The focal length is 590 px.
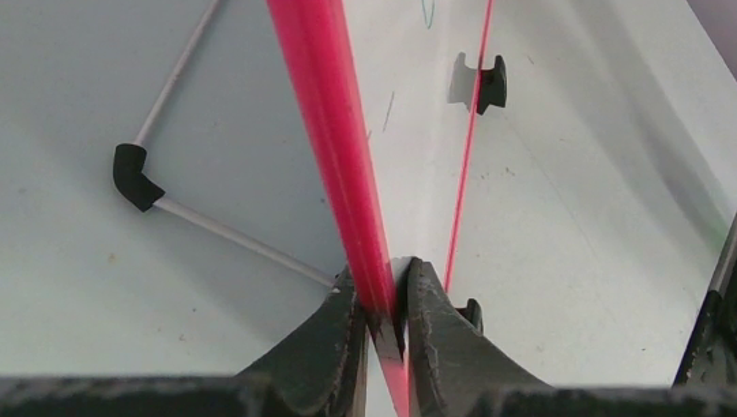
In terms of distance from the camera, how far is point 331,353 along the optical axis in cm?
8.7

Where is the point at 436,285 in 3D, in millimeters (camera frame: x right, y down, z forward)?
(14, 16, 121)

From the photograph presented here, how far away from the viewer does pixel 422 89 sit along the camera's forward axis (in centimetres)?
32.6

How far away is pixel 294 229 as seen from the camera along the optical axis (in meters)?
0.256

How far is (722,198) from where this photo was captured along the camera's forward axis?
52.9 cm

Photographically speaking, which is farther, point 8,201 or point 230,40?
point 230,40

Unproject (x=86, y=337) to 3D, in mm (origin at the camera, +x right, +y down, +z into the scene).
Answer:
(-93, 42, 198)

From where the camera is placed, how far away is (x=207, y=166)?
24.3 cm

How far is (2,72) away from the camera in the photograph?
21.0 cm

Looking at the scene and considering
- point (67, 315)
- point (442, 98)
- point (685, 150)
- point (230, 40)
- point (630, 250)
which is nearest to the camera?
point (67, 315)

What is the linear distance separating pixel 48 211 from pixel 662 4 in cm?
60.7

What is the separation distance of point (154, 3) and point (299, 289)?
0.137m

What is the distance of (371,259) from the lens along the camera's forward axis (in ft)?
0.324

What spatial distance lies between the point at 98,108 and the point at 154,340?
8.9 centimetres

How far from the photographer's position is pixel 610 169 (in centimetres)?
42.5

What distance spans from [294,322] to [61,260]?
0.290 feet

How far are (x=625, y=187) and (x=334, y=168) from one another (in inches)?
15.92

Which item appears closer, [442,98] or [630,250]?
[442,98]

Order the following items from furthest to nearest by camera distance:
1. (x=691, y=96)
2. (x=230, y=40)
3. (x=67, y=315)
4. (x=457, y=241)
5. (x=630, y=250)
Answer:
(x=691, y=96)
(x=630, y=250)
(x=457, y=241)
(x=230, y=40)
(x=67, y=315)

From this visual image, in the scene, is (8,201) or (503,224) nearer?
(8,201)

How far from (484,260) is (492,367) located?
9.45 inches

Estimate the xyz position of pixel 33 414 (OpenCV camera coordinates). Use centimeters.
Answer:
(-1.9, 1.2, 3.4)

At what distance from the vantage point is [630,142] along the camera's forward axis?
456mm
